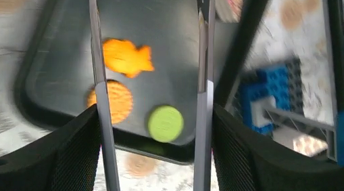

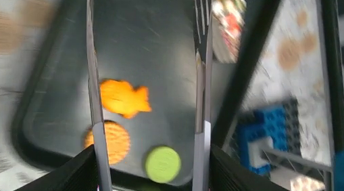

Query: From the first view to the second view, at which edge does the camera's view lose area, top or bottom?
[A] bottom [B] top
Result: [A] bottom
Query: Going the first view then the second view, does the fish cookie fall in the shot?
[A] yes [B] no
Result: [A] yes
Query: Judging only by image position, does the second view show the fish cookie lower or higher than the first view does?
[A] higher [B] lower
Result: [B] lower
